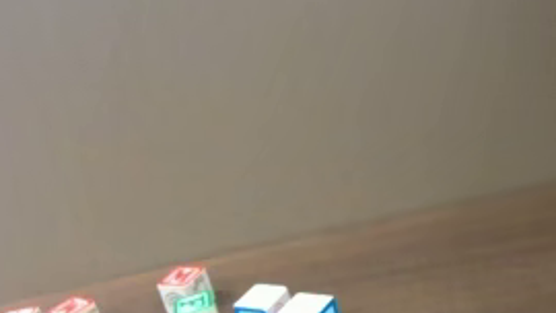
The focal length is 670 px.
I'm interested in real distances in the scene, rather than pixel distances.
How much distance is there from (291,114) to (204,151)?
85 millimetres

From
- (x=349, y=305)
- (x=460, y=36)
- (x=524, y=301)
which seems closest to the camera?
(x=524, y=301)

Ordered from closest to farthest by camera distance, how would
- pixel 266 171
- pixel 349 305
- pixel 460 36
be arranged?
pixel 349 305 → pixel 460 36 → pixel 266 171

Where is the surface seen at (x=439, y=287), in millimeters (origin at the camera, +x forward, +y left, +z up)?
(487, -122, -98)

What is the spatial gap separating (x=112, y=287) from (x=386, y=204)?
0.269m

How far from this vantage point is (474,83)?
58.7 centimetres

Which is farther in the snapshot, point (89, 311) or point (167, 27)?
point (167, 27)

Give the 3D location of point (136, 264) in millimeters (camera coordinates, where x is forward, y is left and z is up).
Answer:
(657, 133, -105)

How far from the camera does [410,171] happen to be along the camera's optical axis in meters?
0.615

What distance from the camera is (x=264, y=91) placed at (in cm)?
59.7

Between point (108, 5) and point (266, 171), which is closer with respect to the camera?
point (108, 5)

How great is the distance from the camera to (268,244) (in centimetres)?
64.2

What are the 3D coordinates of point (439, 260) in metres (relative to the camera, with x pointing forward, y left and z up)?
(0.525, -0.131, -0.084)

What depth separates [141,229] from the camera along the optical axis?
644 millimetres

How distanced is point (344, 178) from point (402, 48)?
0.420ft

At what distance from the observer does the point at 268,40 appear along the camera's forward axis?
58.4 cm

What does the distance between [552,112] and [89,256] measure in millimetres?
454

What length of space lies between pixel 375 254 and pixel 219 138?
174 millimetres

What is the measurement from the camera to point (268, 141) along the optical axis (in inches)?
24.08

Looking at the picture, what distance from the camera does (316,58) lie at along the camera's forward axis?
1.926 ft

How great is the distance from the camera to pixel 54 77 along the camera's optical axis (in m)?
0.602

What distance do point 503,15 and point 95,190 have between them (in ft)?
1.294

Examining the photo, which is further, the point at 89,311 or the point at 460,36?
the point at 460,36
